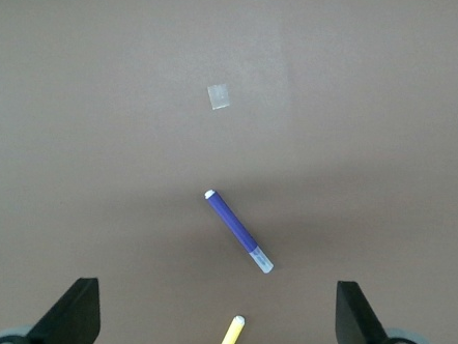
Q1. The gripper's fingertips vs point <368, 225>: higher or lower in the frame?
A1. The gripper's fingertips are lower in the frame.

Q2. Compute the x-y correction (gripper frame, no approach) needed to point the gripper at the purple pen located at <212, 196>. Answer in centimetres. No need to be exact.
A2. You'd move 3 centimetres left and 4 centimetres down.

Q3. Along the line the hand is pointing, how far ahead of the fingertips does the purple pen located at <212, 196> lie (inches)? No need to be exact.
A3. About 14 inches.

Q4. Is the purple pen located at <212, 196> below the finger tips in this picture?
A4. No.

